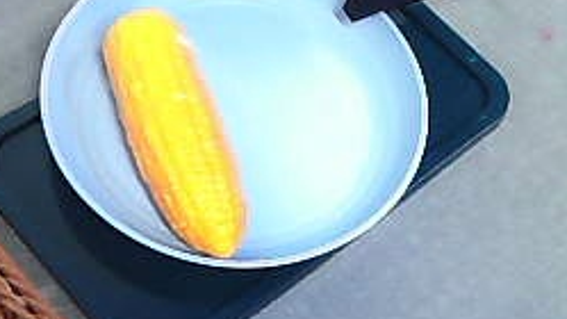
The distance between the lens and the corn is 51.7 centimeters.
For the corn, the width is 4.8 centimeters.
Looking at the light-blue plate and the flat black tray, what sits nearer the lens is the flat black tray.
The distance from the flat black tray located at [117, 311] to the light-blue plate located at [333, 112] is 16.6 centimeters.
